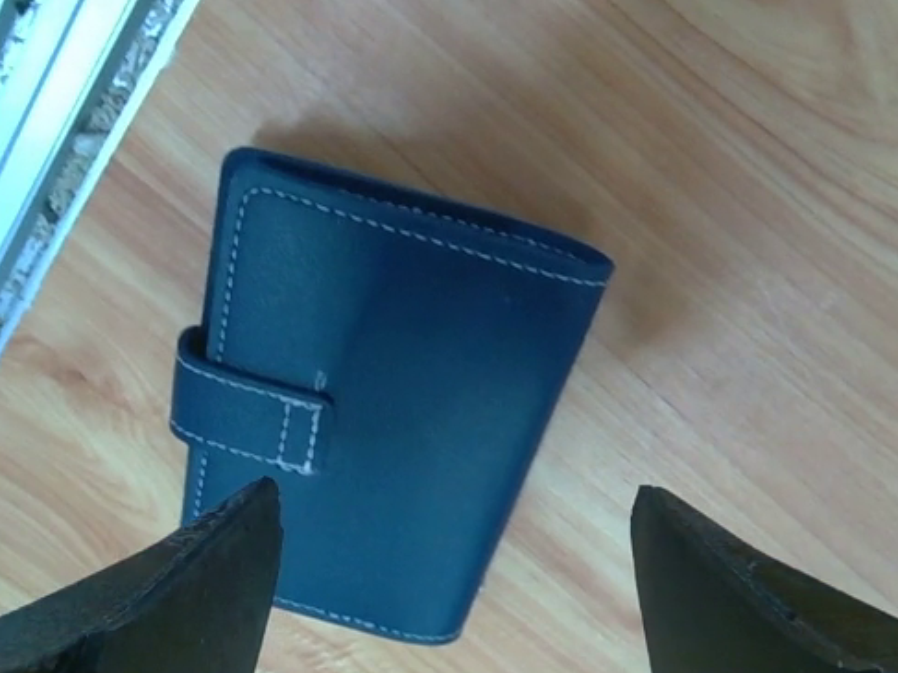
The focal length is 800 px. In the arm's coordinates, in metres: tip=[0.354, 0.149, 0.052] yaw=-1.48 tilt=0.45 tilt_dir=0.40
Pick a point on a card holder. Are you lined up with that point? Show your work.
Card holder: at (375, 360)
Going straight down, the gripper lands at: (470, 446)
Offset right in the picture ≈ -0.018 m
Offset up in the picture ≈ 0.020 m
Picture right, in the arm's axes = (cos(yaw), sin(yaw)) = (cos(-1.48), sin(-1.48)) = (0.091, -0.996)
Picture up, in the arm's axes = (-sin(yaw), cos(yaw)) = (0.996, 0.091)
Move = offset right · picture right + offset up · picture up = -0.018 · (0.091, -0.996) + 0.020 · (0.996, 0.091) = (0.018, 0.020) m
Target = tip + move = (0.354, 0.149) + (0.018, 0.020) = (0.372, 0.169) m
Length of the move = √(0.018² + 0.020²) = 0.027 m
Lined up (within 0.02 m)? 0.027 ≥ 0.02, so no
